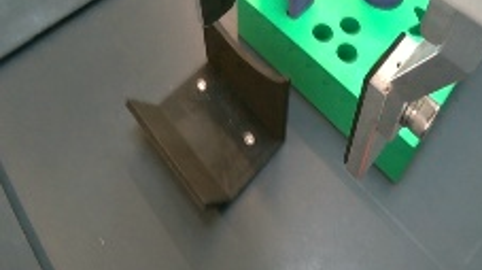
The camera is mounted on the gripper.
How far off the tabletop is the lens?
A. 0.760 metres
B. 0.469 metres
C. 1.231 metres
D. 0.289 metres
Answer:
D
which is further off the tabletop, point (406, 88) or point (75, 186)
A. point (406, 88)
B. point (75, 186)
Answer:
A
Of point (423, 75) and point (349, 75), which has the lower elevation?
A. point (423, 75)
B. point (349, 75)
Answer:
B
